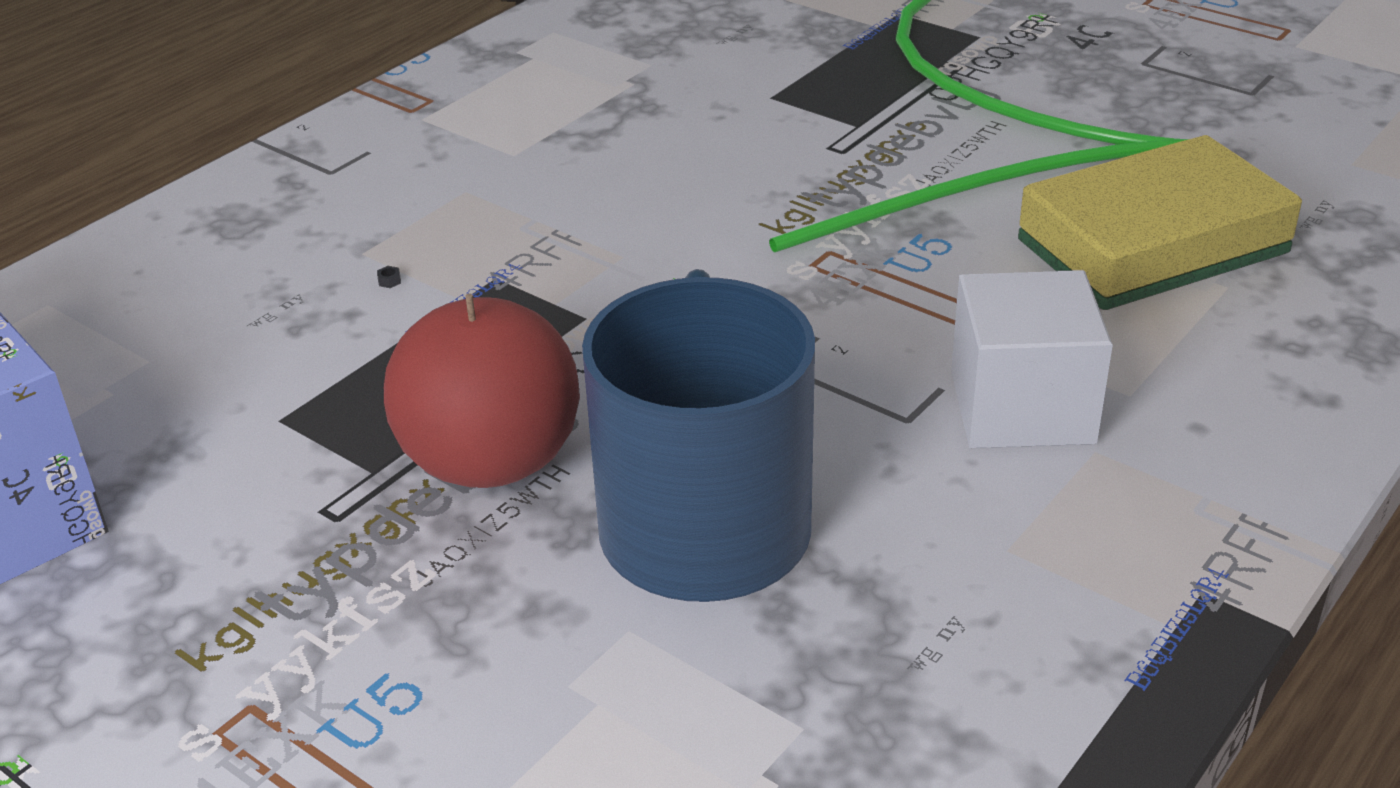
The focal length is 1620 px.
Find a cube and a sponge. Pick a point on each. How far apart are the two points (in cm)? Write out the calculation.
Cube: pixel (1029, 359), depth ~ 58.5 cm
Sponge: pixel (1158, 219), depth ~ 68.2 cm
Offset in the image plane ~ 9.6 cm
Depth offset = 68.2 - 58.5 = 9.7 cm
Total distance = sqrt(offset in the image plane**2 + depth offset**2) = sqrt(9.6**2 + 9.7**2) = 13.6 cm
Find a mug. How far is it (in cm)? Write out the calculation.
Location: (701, 467)
Opposite edges: (698, 269), (698, 601)
Size in the image = 601 - 269 = 332 px
Real size ~ 11.4 cm
Distance from the camera = focal length * real size / size in the image = 1620 * 11.4 / 332 = 55.6 cm
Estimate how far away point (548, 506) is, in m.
0.592
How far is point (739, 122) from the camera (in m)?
0.818
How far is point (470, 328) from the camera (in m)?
0.569
